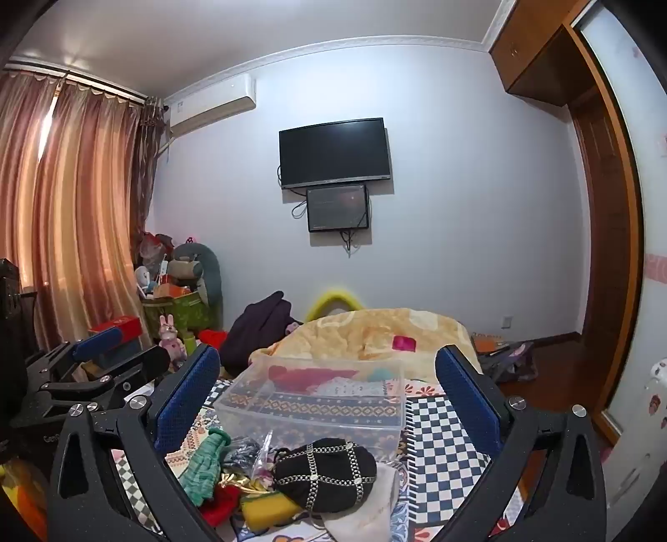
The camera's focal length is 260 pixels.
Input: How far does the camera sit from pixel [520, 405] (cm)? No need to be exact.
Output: Roughly 6 centimetres.
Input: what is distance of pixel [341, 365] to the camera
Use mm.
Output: Roughly 419 millimetres.
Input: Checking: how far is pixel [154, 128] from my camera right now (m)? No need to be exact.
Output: Roughly 1.70 metres.
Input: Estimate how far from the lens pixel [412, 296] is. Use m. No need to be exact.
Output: Roughly 1.68 metres.
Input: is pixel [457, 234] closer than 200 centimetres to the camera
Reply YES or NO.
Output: YES.
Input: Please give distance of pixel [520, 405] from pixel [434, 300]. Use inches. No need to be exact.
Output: Roughly 68 inches.
